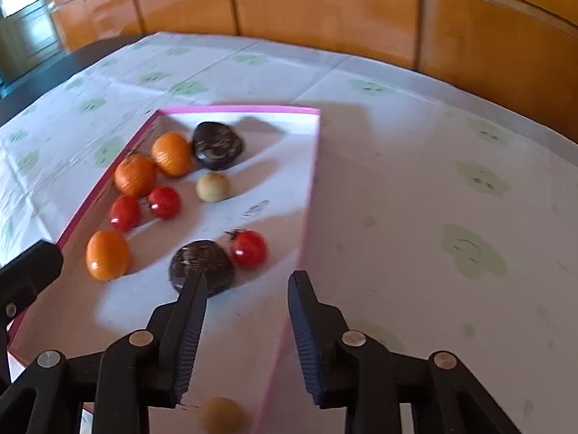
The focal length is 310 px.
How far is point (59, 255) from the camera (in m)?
0.12
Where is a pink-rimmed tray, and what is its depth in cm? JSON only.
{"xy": [79, 314], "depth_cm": 20.6}
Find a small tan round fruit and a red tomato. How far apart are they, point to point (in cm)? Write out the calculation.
Small tan round fruit: pixel (212, 186), depth ~ 25.4 cm
Red tomato: pixel (164, 199), depth ~ 25.1 cm
Offset in the image plane ~ 4.1 cm
Depth offset = 25.4 - 25.1 = 0.3 cm
Straight-line distance = sqrt(offset in the image plane**2 + depth offset**2) = sqrt(4.1**2 + 0.3**2) = 4.1 cm
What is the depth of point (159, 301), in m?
0.21
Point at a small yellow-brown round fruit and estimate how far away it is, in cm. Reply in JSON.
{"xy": [221, 415], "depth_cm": 15.0}
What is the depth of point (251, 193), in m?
0.27
